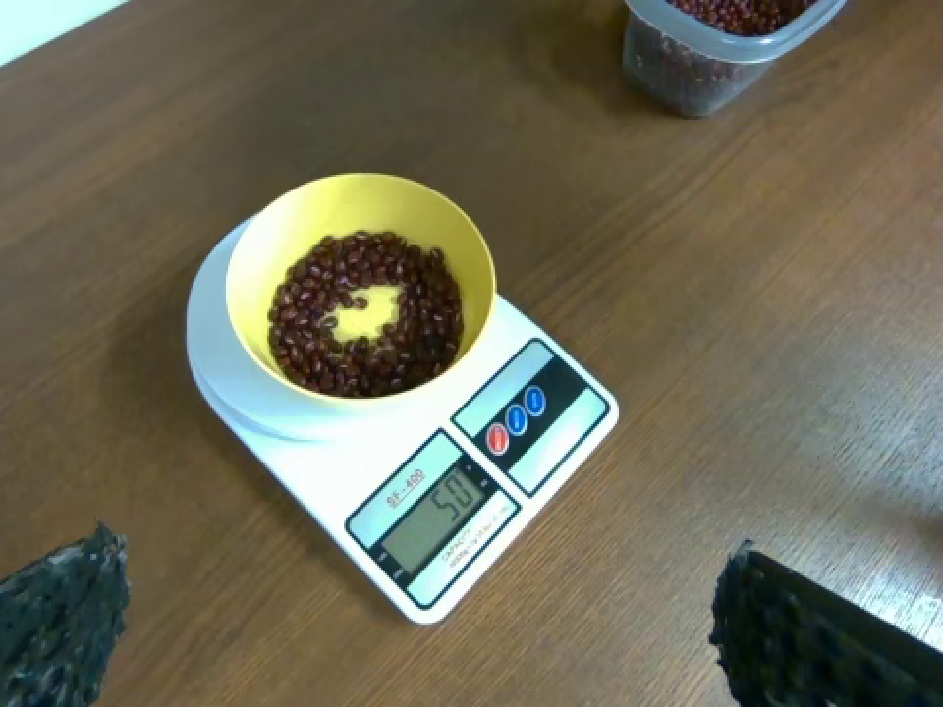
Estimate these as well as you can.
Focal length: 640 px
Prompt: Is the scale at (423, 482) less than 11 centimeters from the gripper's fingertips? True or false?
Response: false

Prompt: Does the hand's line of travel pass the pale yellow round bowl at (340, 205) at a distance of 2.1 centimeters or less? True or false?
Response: false

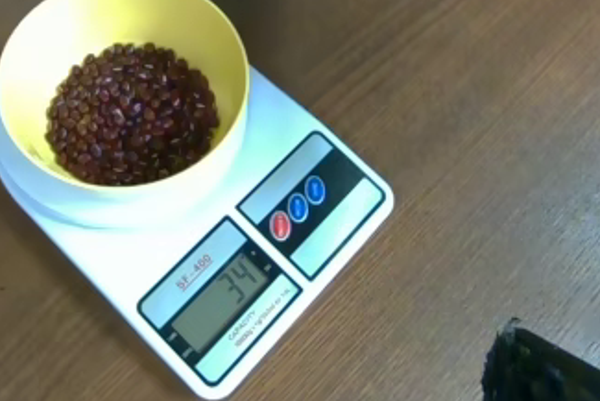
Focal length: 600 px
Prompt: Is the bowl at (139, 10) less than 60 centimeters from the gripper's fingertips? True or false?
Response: true

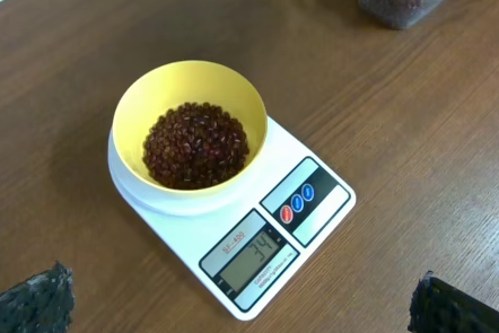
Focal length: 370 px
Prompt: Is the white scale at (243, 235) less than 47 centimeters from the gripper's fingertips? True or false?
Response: true

